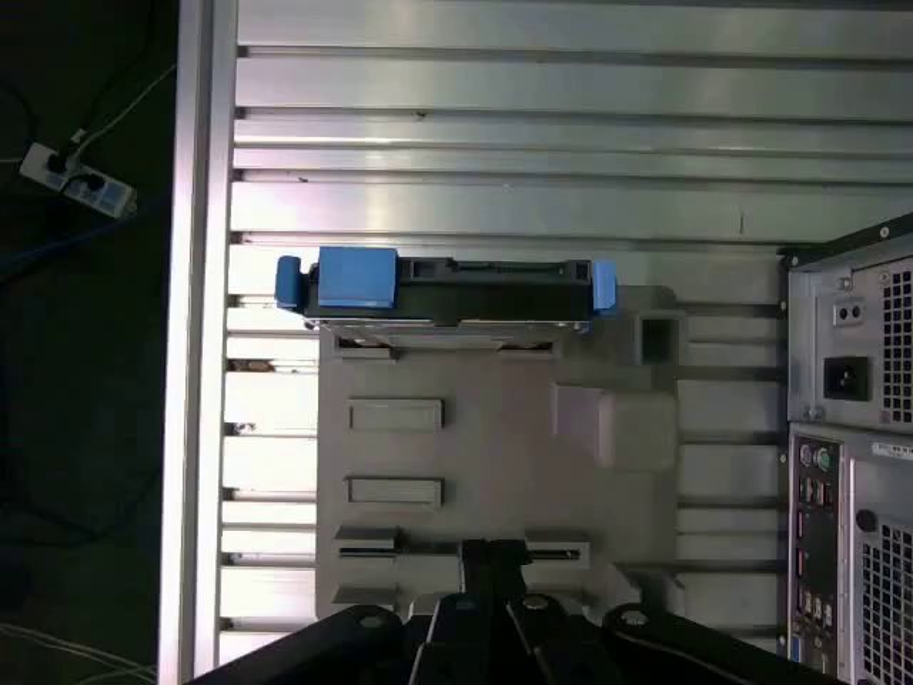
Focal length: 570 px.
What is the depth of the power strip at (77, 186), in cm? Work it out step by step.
Real size ≈ 7.3 cm
Endpoints: (72, 199), (87, 167)
Size in pixels = √((87 − 72)² + (199 − 167)²) = 35 px
Depth = focal length × real size ÷ size in pixels = 570 × 7.3 ÷ 35 = 118.9 cm
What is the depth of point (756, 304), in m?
0.35
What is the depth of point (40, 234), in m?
1.17
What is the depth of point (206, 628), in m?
0.34
